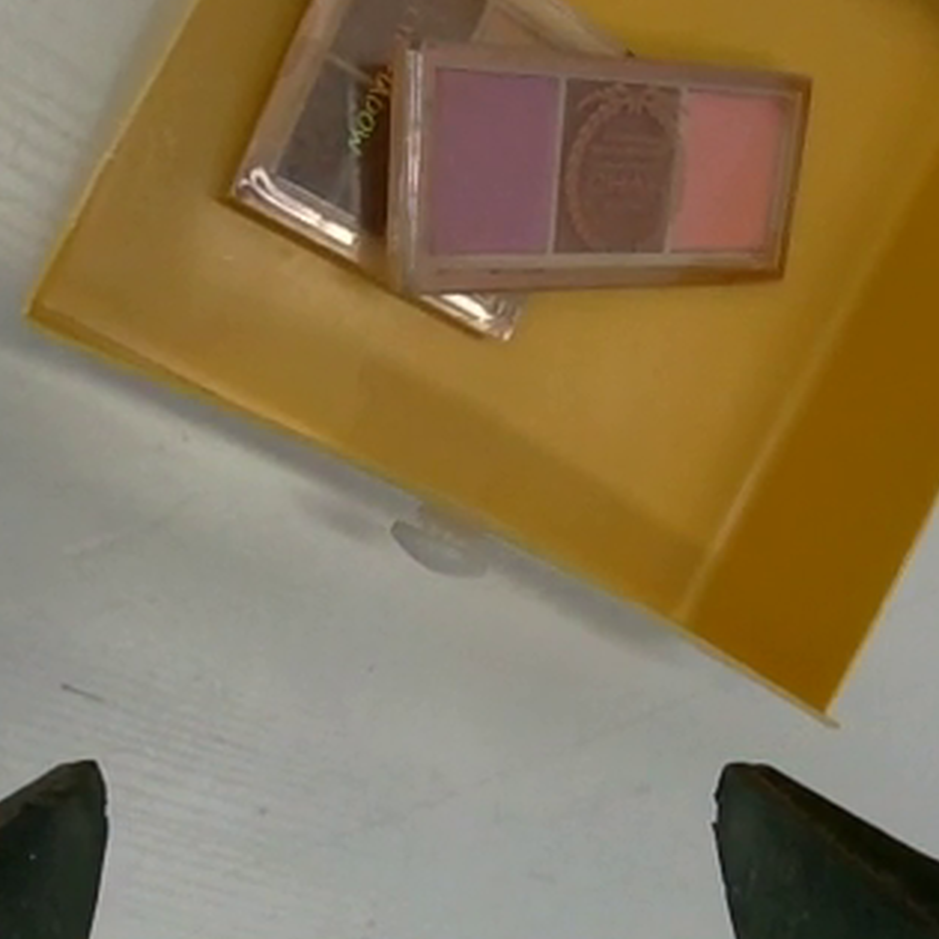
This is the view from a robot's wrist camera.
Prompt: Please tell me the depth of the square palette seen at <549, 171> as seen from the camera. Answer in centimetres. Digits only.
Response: 23.8

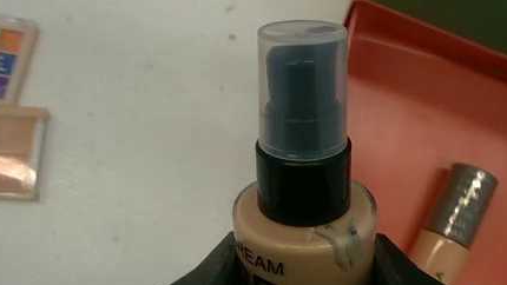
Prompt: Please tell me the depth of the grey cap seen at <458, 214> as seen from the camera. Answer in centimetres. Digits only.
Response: 27.1

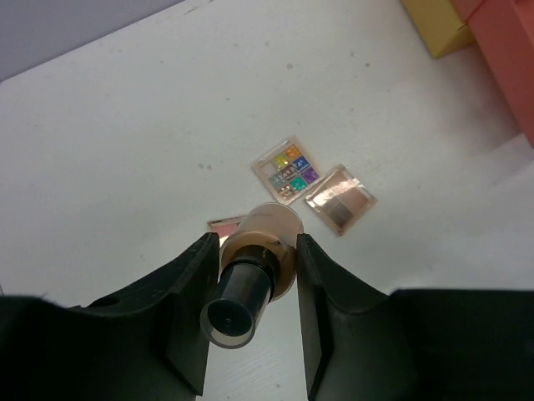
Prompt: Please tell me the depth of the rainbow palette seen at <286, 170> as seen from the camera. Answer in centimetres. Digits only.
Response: 42.2

